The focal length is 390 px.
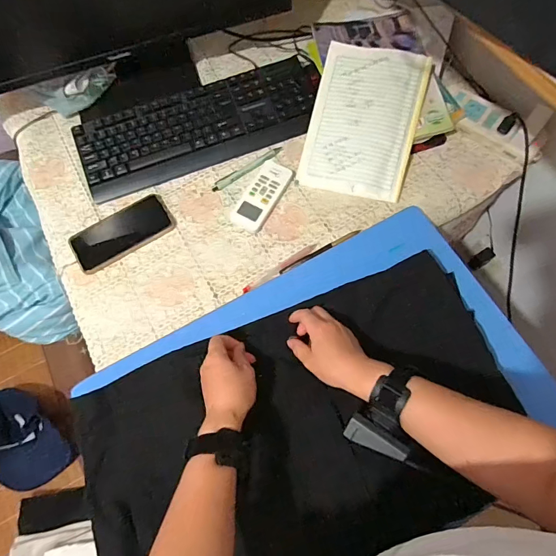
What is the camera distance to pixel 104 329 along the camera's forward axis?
24.08 inches

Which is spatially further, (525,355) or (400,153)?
(400,153)

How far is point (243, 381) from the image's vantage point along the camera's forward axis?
1.490 feet

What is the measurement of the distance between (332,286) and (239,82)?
429 mm

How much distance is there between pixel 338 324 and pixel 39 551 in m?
0.75

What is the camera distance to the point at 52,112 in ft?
2.49

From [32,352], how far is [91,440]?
0.59 meters

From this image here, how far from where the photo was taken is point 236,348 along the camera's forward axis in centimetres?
50.3

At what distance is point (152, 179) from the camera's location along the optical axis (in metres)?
0.70

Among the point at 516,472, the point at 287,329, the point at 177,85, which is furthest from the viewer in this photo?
the point at 177,85

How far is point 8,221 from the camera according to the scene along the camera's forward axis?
98.0 centimetres

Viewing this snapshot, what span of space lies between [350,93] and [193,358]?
1.698 ft

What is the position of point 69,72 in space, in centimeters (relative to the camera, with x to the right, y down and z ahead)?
(-38.3, -37.7, 72.1)

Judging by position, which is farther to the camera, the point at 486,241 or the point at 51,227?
the point at 486,241

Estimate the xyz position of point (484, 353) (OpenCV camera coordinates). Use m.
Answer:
(0.267, 0.097, 0.507)

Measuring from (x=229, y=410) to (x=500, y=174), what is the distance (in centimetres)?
60.7

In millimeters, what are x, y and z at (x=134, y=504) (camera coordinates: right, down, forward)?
(-174, 274, 477)

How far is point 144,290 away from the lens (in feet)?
2.07

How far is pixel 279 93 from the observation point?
2.345ft

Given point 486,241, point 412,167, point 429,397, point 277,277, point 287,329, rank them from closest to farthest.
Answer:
1. point 429,397
2. point 287,329
3. point 277,277
4. point 412,167
5. point 486,241

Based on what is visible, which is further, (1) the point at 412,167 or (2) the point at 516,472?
(1) the point at 412,167

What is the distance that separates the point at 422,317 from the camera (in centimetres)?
53.2

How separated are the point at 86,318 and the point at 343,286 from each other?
402mm
